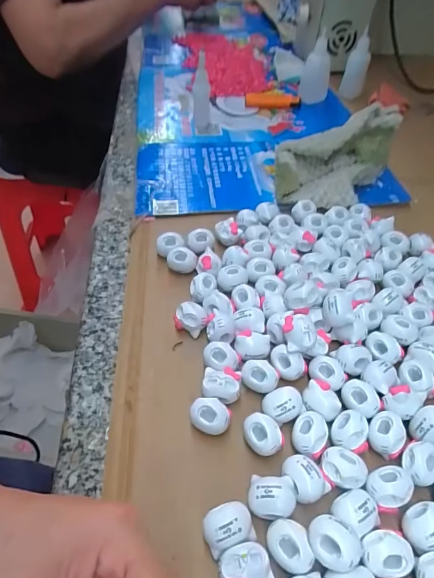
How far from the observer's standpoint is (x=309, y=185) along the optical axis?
418mm

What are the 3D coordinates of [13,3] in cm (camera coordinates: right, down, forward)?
(-28.0, -39.5, 55.0)

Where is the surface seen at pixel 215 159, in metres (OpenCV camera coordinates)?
(-0.002, -0.155, 0.476)

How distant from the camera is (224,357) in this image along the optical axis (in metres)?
0.277

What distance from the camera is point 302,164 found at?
42.7cm

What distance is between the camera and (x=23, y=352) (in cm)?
103.8

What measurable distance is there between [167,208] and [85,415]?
0.220 m

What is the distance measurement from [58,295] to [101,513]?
1.345 feet

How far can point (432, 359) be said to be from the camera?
27.9cm

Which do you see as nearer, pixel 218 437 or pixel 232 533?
pixel 232 533

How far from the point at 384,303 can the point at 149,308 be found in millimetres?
189

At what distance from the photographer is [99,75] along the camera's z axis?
697 mm

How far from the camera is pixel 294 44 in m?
0.705

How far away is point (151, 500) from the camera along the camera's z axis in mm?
229

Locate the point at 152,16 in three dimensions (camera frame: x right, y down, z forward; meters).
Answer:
(-0.113, -0.479, 0.700)

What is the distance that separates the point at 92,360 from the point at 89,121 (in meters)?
0.592

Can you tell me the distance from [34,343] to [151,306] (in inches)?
32.81

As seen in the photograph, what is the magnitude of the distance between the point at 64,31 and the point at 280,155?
0.409 m

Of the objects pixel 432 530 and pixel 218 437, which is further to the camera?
pixel 218 437

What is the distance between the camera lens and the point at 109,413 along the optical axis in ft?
0.895

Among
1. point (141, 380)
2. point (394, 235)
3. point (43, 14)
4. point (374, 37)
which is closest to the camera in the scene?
point (141, 380)

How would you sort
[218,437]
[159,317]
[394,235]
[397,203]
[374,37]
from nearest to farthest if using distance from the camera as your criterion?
[218,437] → [159,317] → [394,235] → [397,203] → [374,37]

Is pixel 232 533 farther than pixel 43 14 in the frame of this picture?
No
